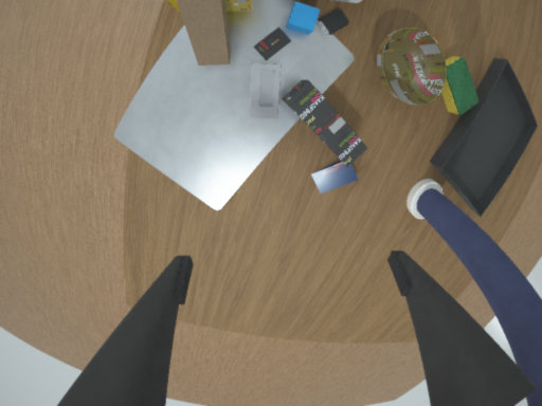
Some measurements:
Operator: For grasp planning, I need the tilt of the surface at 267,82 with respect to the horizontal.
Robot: around 0 deg
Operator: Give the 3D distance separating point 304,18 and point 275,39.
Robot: around 58 millimeters
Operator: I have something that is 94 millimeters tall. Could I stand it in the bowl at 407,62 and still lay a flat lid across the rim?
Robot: no
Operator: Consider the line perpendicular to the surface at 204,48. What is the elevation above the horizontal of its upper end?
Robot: around 30 deg
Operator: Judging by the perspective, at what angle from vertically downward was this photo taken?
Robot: around 28 deg
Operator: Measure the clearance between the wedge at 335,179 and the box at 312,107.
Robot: around 9 millimeters
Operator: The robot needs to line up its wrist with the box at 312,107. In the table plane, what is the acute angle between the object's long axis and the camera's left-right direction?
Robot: around 45 deg
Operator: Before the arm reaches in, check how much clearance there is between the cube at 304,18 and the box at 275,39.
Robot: around 8 millimeters
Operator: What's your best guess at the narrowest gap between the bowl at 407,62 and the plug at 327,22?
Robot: around 62 millimeters
